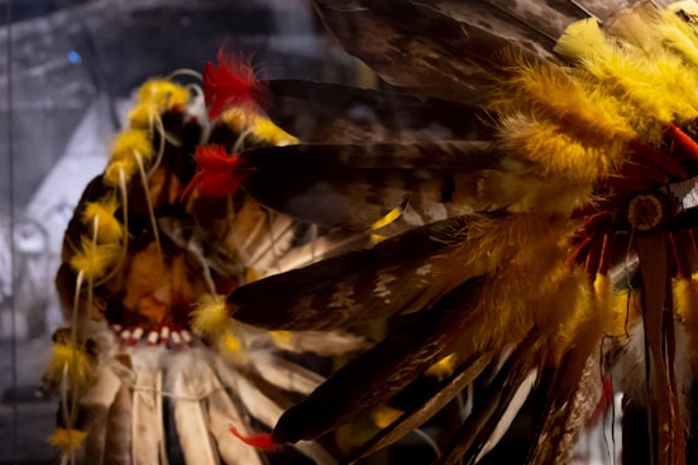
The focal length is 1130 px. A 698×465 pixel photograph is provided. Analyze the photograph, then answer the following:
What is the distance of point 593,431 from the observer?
7.49 feet

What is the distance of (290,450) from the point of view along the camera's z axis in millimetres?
2260

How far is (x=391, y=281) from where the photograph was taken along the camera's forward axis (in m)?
1.33

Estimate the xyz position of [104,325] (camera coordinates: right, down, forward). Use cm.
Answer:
(-45, 17, 212)

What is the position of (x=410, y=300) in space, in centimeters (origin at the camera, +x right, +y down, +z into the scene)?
(7, 8, 135)

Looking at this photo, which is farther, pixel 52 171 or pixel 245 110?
pixel 52 171

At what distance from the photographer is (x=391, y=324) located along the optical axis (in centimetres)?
142

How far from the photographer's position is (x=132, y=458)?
2107 millimetres

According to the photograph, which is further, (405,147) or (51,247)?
(51,247)

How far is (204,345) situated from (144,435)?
0.20m

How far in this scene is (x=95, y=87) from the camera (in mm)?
2347

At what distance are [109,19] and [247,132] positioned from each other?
480 mm

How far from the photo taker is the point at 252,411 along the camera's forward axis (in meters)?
2.10

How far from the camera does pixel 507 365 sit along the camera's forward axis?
4.84 ft

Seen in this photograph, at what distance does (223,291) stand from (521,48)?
0.99 meters

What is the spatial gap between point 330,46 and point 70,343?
780mm

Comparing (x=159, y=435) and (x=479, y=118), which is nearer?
(x=479, y=118)

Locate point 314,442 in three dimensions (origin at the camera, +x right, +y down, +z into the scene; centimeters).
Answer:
(-6, 38, 206)

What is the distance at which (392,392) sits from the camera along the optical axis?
1363 mm

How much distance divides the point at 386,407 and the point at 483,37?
1.01 m

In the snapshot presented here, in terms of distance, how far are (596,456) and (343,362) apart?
578 mm
